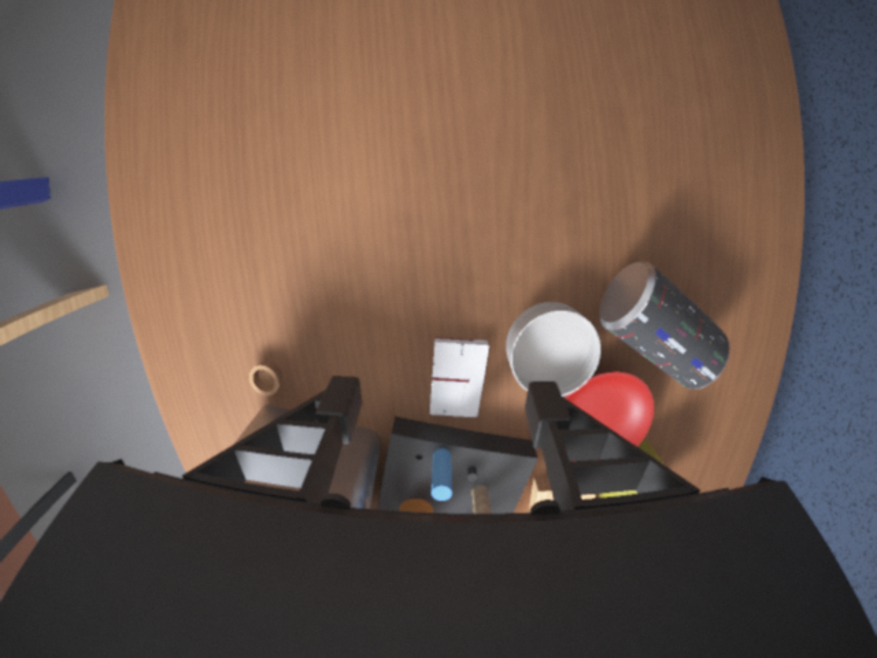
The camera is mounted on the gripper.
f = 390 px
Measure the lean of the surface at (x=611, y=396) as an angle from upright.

Around 88 deg.

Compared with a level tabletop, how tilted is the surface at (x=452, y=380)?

Around 9 deg.

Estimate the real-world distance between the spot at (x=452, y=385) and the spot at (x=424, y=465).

Around 82 mm.

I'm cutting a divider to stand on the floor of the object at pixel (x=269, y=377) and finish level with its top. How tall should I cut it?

Around 12 mm.

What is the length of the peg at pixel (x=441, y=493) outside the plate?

Around 52 mm.

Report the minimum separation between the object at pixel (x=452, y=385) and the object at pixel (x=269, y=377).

Around 146 mm.

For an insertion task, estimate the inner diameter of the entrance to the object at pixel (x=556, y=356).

Around 77 mm.

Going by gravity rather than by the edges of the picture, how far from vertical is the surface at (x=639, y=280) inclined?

Around 0 deg.

